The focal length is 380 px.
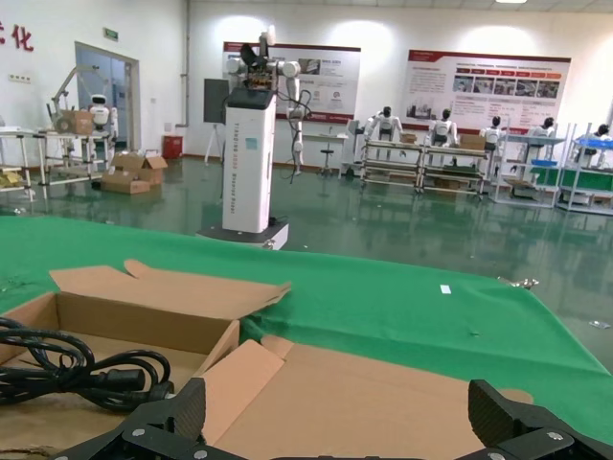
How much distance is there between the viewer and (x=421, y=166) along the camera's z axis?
18.585 ft

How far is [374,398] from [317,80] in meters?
6.399

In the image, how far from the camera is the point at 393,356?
1.575 feet

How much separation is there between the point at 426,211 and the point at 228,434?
467.8 centimetres

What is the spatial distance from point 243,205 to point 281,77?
3.103 ft

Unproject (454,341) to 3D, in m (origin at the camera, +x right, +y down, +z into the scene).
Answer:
(0.204, 0.153, 0.523)

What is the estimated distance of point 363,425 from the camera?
34.7cm

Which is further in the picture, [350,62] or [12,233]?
[350,62]

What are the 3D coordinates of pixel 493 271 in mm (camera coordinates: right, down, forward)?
(1474, 313, 2972)

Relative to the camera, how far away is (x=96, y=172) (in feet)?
16.143

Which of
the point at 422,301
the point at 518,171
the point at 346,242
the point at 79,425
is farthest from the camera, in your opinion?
the point at 518,171

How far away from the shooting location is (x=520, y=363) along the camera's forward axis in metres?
0.479

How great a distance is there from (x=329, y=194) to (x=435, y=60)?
110.97 inches

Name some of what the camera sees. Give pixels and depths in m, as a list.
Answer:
- white robot stand (250, 143): 2.472 m
- wider box (384, 392): 0.401 m

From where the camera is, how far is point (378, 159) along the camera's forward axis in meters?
5.967

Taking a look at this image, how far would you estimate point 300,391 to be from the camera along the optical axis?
389 mm

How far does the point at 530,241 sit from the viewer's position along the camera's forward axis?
3.810 meters
